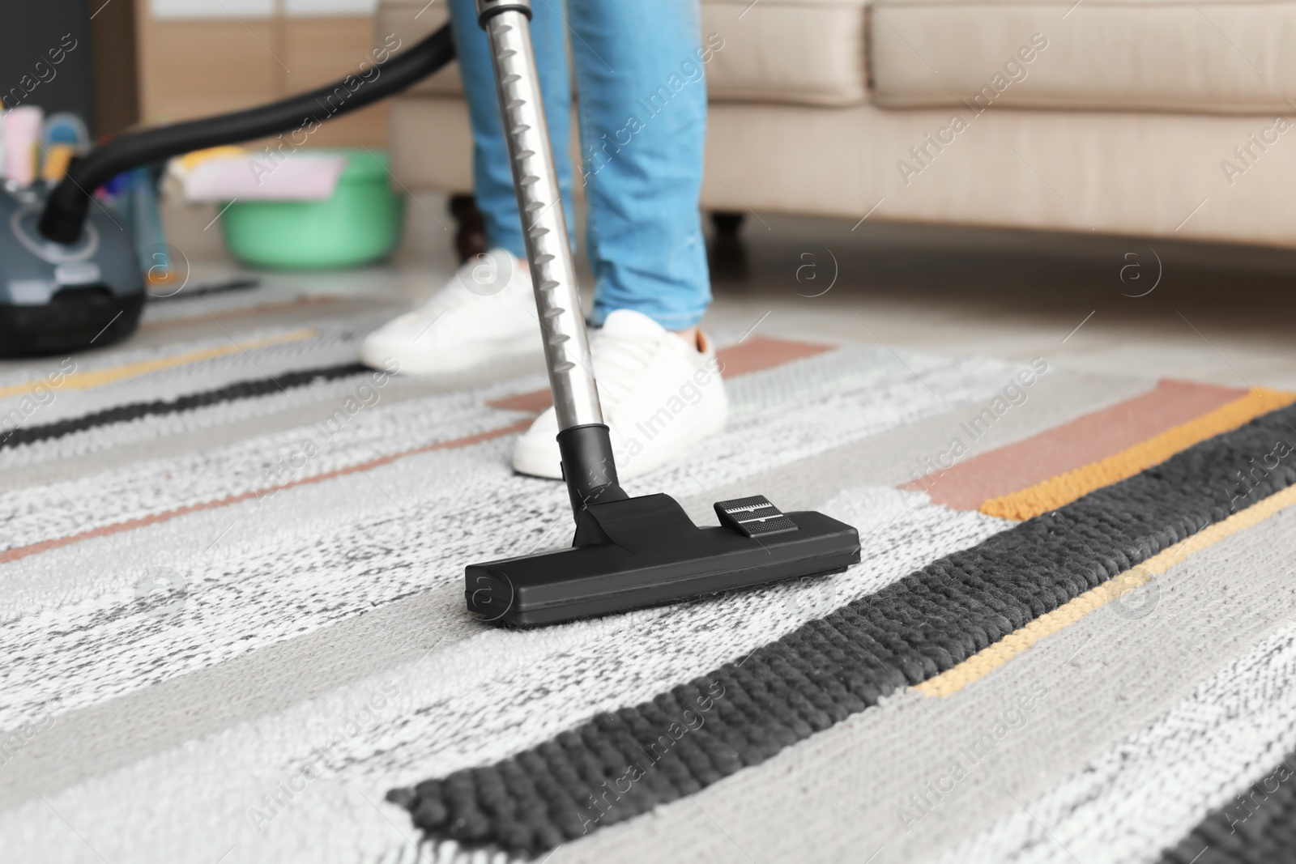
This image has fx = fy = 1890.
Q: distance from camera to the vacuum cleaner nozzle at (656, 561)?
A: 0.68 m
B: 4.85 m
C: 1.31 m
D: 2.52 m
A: C
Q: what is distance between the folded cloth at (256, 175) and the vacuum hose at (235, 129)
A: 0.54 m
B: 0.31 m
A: A
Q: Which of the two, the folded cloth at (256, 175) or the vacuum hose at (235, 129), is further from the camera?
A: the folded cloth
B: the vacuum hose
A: A
